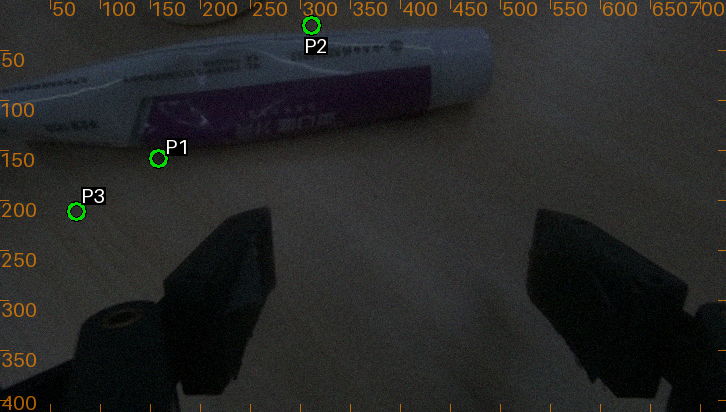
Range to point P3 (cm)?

14.6 cm

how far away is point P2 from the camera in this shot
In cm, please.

18.6 cm

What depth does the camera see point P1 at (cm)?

15.5 cm

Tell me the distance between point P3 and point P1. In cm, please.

3.5 cm

